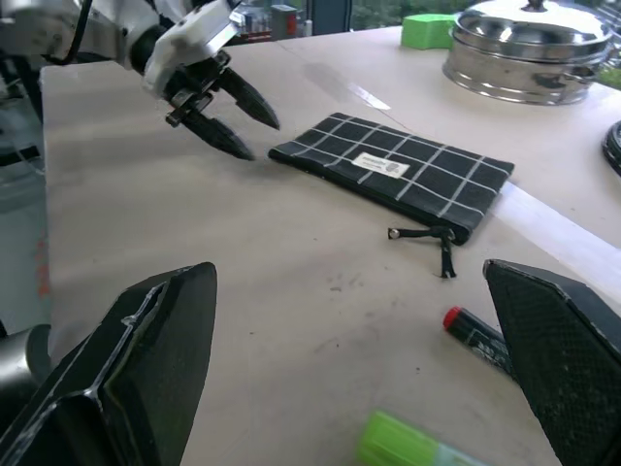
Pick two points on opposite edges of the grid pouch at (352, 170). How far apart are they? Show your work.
True size ~ 20.1 cm
Endpoints: (273, 147), (486, 211)
Size in pixels = sqrt((486 - 273)**2 + (211 - 147)**2) = 222 px
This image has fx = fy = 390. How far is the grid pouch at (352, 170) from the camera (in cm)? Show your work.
Distance = focal length * true size / size in pixels = 390 * 20.1 / 222 = 35.3 cm
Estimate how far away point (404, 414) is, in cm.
19.8
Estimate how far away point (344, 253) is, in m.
0.284
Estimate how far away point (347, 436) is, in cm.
18.9
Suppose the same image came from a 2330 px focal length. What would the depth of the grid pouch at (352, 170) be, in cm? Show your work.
Distance = focal length * true size / size in pixels = 2330 * 20.1 / 222 = 211.0 cm
